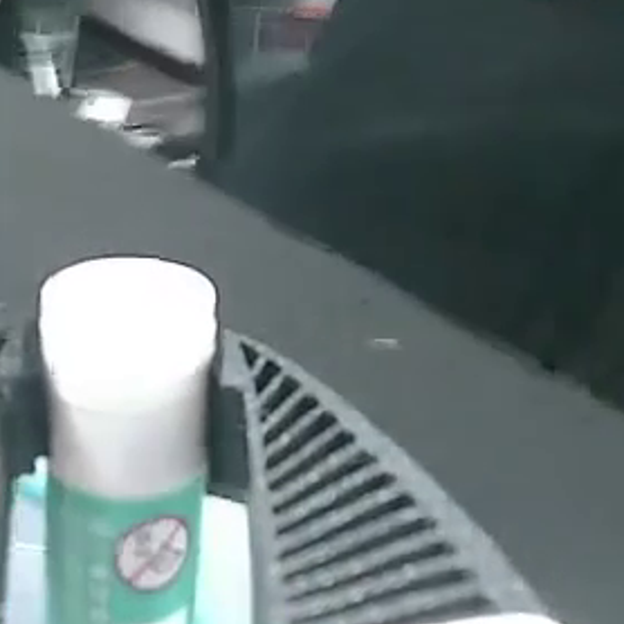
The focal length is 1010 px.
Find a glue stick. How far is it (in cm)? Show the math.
Position in the image: (129, 324)
Edge pixels: (48, 496), (203, 496)
Size in pixels = 203 - 48 = 155 px
True size ≈ 2.0 cm
Depth = focal length * true size / size in pixels = 1010 * 2.0 / 155 = 13.0 cm
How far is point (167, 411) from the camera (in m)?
0.125
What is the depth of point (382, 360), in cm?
42.5
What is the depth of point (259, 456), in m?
0.108
